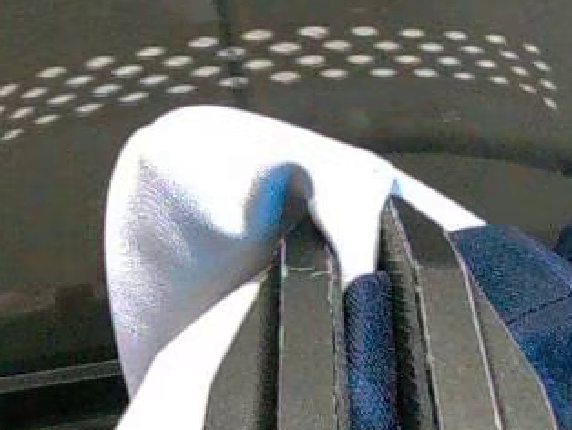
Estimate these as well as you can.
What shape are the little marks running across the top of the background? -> They are oval.
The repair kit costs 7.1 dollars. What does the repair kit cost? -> 7.1 dollars
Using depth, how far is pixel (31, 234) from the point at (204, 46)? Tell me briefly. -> About 11.0 cm, straight-line.
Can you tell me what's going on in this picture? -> Dark gripper fingers are up against a bright white, soft-looking item and some dark blue fabric, with a dark surface dotted with pale spots behind them.
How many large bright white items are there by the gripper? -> There is one.
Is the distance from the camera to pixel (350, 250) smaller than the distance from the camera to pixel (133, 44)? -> Yep.
